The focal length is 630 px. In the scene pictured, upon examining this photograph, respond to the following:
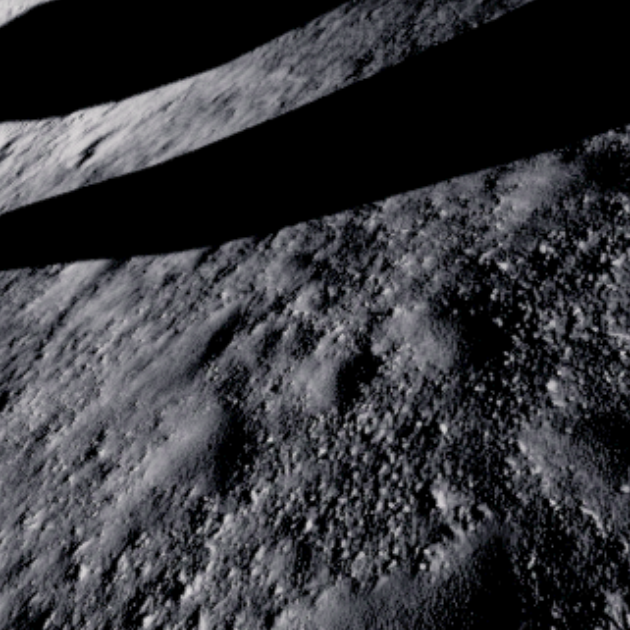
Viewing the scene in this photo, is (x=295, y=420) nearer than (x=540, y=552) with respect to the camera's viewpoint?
No

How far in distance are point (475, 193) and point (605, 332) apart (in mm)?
2642

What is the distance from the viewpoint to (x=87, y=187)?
13.8 meters

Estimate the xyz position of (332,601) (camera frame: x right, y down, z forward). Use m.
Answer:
(0.08, 1.60, 3.60)

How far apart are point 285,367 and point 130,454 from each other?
159 cm

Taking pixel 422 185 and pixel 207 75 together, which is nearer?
pixel 422 185

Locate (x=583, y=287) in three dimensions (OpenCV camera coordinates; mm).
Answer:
(1947, -212, 4794)

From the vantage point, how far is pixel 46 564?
4.84 m

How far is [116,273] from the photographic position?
939cm

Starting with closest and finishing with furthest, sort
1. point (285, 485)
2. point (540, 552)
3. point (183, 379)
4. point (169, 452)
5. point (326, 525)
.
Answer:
point (540, 552), point (326, 525), point (285, 485), point (169, 452), point (183, 379)

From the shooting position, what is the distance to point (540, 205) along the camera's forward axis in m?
5.88

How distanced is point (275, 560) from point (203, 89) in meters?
14.9

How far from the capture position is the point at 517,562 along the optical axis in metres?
3.34

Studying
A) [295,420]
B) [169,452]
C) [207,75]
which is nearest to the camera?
[295,420]

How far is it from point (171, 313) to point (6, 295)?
4.66 metres

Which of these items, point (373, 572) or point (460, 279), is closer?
point (373, 572)

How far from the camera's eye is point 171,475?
5.09 meters

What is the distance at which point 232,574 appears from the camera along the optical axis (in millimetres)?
4049

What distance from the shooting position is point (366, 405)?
483 centimetres

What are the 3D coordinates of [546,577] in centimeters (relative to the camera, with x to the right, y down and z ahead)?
(110, 127, 321)

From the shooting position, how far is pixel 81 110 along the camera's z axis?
19551 mm

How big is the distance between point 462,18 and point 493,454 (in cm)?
969

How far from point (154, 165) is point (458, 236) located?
29.4 feet
